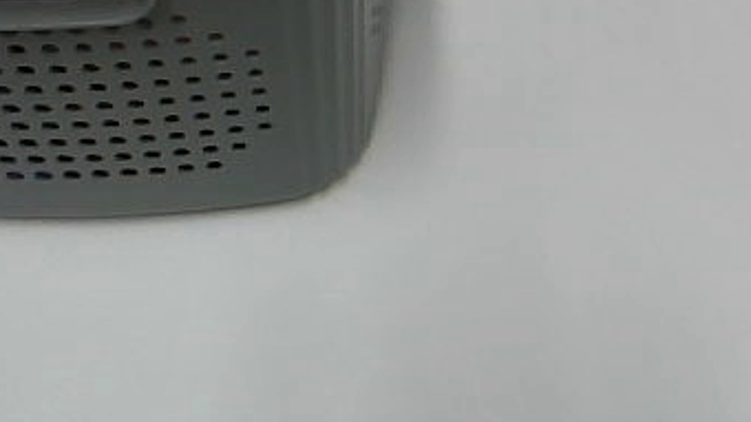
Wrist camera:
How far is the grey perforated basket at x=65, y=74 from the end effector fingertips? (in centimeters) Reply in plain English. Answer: 25.3 centimetres from the fingertips.
